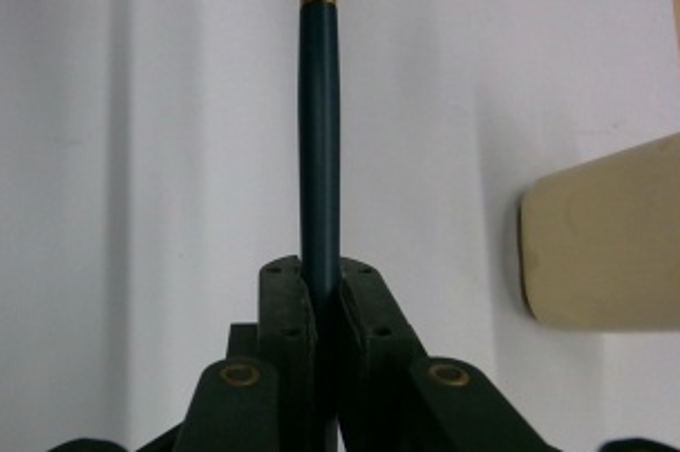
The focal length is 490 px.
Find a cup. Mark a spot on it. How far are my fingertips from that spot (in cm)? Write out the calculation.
Where the fingertips would meet: pixel (312, 296), depth ≈ 11.2 cm
Cup: pixel (640, 240), depth ≈ 20.0 cm
Forward = object depth - fingertip depth = 20.0 - 11.2 = 8.8 cm
Right of the fingertips ≈ 14.3 cm
Down from the fingertips ≈ -1.8 cm
Straight-line distance = √(forward² + right² + down²) = √(8.8² + 14.3² + (-1.8)²) = 16.9 cm
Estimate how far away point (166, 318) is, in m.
0.172
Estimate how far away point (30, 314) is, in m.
0.153
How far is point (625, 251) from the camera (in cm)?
20.5
